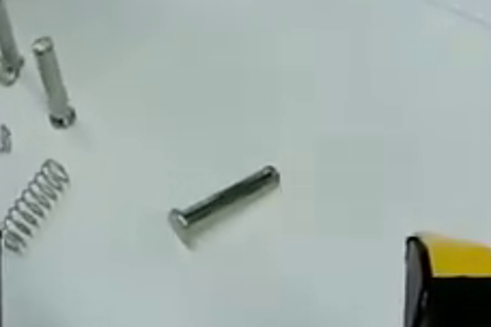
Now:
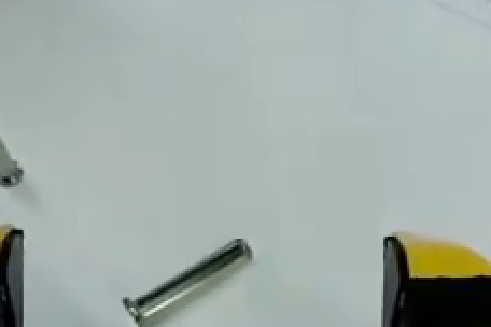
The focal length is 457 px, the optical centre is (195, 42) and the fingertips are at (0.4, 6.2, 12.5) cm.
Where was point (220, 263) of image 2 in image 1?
[252, 188]
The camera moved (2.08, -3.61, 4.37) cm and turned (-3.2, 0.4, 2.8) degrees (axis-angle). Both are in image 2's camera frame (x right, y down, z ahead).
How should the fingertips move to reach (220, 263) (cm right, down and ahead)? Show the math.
Match in image 1: (252, 188)
Lens distortion: too large to triangulate
Estimated depth ≈ 18.3 cm
Right of the camera ≈ 1.1 cm
Down from the camera ≈ 9.7 cm
From the fingertips = (right, down, depth) - fingertips = (1.1, 9.7, 18.3) - (0.4, 6.2, 12.5) = (0.7, 3.5, 5.8) cm
Is that point where the fingertips would close? no
